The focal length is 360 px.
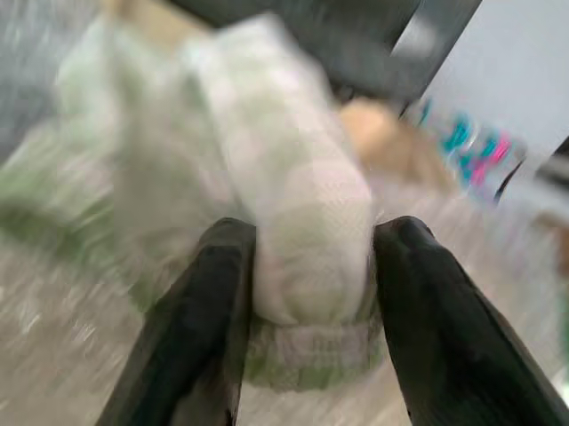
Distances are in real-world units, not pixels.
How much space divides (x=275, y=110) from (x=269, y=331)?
0.062 m

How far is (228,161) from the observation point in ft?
0.332

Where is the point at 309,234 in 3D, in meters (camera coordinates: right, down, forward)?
(0.005, 0.006, 0.078)

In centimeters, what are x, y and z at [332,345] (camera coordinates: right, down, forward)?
(1.0, 3.0, 7.8)

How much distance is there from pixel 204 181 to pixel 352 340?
0.189 ft

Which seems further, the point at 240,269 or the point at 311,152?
the point at 311,152

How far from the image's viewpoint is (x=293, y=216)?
0.267 ft

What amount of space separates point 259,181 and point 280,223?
0.63 inches

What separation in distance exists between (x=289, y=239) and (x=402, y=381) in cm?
3.7

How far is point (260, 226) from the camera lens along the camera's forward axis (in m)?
0.085

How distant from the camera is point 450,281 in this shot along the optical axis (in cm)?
6.5

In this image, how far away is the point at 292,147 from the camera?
9.3cm

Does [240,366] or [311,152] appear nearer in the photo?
[240,366]

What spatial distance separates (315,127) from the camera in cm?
9.7

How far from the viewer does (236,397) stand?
6.9cm

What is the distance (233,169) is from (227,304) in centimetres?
4.7

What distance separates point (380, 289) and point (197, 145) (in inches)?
2.58

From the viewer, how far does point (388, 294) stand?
0.076 metres

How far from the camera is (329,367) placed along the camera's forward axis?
3.01 inches

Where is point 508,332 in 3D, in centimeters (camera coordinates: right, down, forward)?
(3.8, 2.1, 6.1)
